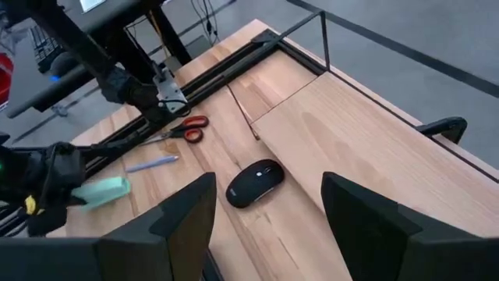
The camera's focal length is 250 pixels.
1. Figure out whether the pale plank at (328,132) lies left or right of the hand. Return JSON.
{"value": "right"}
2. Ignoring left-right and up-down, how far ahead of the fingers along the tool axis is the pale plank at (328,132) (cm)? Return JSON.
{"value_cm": 32.7}
